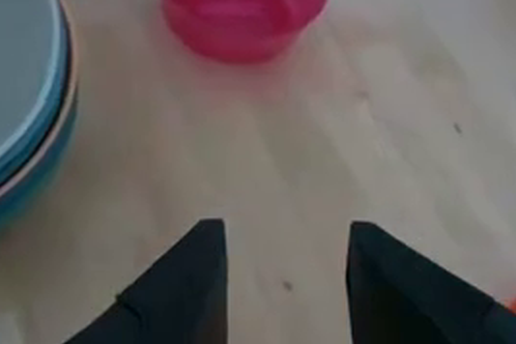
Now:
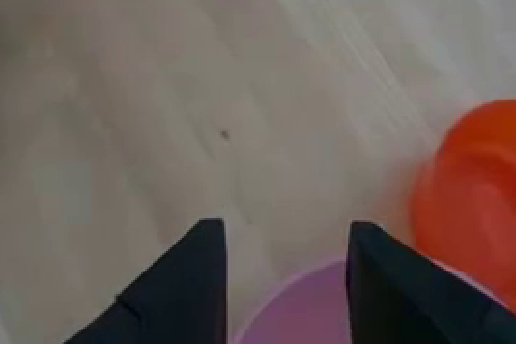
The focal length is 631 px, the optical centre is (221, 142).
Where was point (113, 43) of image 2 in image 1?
[187, 185]
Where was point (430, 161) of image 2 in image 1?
hidden
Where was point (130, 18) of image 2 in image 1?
[205, 162]
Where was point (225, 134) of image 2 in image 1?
[286, 283]
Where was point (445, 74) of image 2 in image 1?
[500, 242]
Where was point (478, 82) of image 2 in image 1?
out of view
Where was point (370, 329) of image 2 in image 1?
on the gripper
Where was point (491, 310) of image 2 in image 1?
on the gripper
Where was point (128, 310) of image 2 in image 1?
on the gripper
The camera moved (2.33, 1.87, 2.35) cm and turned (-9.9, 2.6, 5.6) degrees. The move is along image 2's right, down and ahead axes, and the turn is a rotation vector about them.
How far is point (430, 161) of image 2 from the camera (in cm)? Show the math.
Same point in image 1: hidden, so can't triangulate
Depth by eye ~ 35.8 cm
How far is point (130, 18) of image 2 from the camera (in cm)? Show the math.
Same point in image 1: (205, 162)
Lens distortion: small
Without the rotation = (205, 162) rotated by (9.9, -2.6, -5.6) degrees = (173, 55)
Disparity in x = 173 - 130 = 43 px
Pixels from centre = 173 - 221 = -48 px
Depth = (focal length * move right - pixels from centre * move ahead) / disparity = (631 * 2.33 - (-48) * 2.35) / 43 = (1470.23 - (-112.8)) / 43 = 1583.03 / 43 = 36.8 cm
